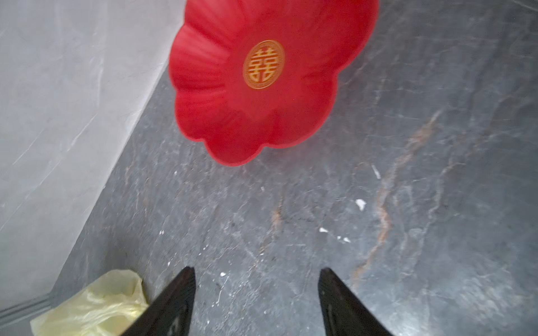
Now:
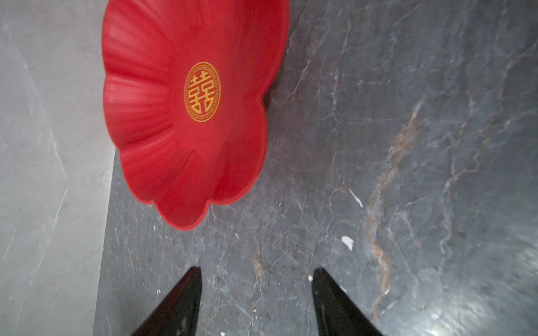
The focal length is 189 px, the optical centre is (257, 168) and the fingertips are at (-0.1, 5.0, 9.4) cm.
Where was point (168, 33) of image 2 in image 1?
[246, 8]
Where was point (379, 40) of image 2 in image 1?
[422, 62]
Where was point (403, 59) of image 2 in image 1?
[434, 80]
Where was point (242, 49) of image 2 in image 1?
[312, 40]
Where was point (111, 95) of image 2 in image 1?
[180, 42]
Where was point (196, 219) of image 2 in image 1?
[245, 158]
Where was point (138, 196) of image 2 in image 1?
[186, 133]
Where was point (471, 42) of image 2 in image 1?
[481, 80]
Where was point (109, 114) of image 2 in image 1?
[174, 59]
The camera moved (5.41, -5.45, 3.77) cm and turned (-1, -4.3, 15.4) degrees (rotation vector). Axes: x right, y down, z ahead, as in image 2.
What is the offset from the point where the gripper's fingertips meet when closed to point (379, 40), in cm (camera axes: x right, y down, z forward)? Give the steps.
In image 1: (422, 62)
Lens distortion: small
Without the rotation = (422, 62) rotated by (1, 4.3, -15.4) degrees = (412, 5)
Parallax in y = 5 - 40 = -35 px
Pixels from centre = 5 - 168 = -163 px
Depth = (focal length * move down - pixels from centre * move ahead) / parallax = (189 * (-5.45) - (-163) * 3.77) / (-35) = (-1030.05 - (-614.51)) / (-35) = -415.54 / (-35) = 11.9 cm
Right of the camera: about 7.8 cm
Down from the camera: about -7.6 cm
Offset = (right, down, depth) - fingertips = (7.8, -7.6, 11.9) - (-0.1, 5.0, 9.4) = (7.9, -12.6, 2.5) cm
Between the fingers? no
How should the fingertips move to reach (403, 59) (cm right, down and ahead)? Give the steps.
In image 1: (434, 80)
Lens distortion: small
Without the rotation = (434, 80) rotated by (1, 4.3, -15.4) degrees = (431, 20)
Parallax in y = 20 - 59 = -39 px
Pixels from centre = 20 - 168 = -148 px
Depth = (focal length * move down - pixels from centre * move ahead) / parallax = (189 * (-5.45) - (-148) * 3.77) / (-39) = (-1030.05 - (-557.96)) / (-39) = -472.09 / (-39) = 12.1 cm
Right of the camera: about 9.4 cm
Down from the camera: about -6.5 cm
Offset = (right, down, depth) - fingertips = (9.4, -6.5, 12.1) - (-0.1, 5.0, 9.4) = (9.5, -11.5, 2.7) cm
Between the fingers? no
